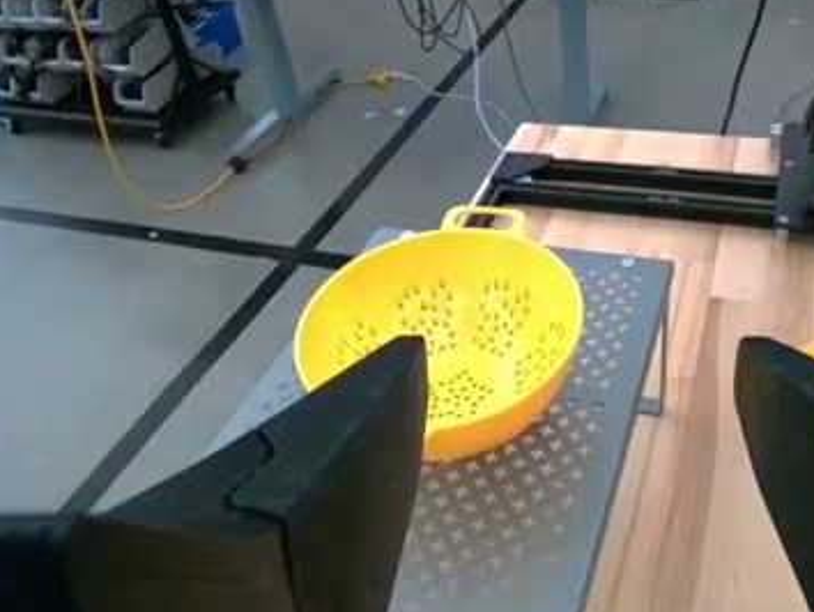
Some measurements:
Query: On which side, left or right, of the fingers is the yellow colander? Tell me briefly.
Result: Left, no doubt.
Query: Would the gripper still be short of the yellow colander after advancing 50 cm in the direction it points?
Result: No
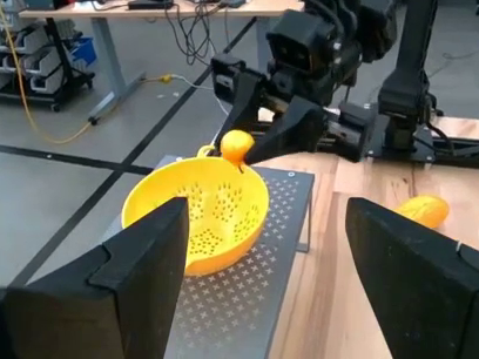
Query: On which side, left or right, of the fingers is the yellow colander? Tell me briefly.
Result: Left, no doubt.
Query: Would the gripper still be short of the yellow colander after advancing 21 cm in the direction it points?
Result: Yes
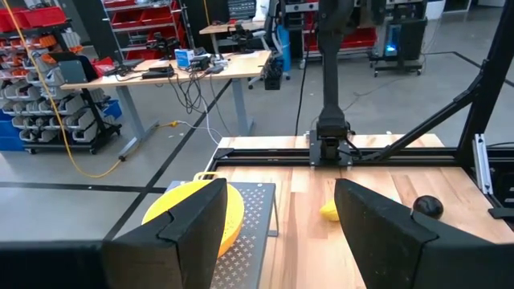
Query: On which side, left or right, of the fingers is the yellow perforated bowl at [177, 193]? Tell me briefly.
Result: Left, no doubt.
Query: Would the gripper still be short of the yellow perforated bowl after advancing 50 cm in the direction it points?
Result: No
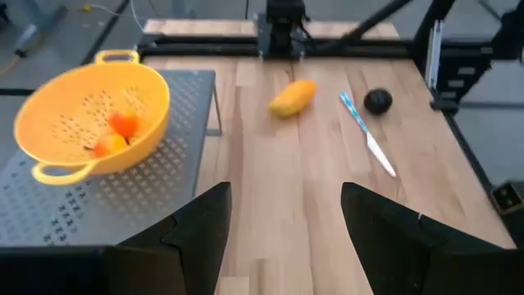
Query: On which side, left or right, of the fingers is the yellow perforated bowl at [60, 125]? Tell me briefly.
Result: Left, no doubt.
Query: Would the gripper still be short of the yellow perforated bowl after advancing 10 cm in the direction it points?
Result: Yes
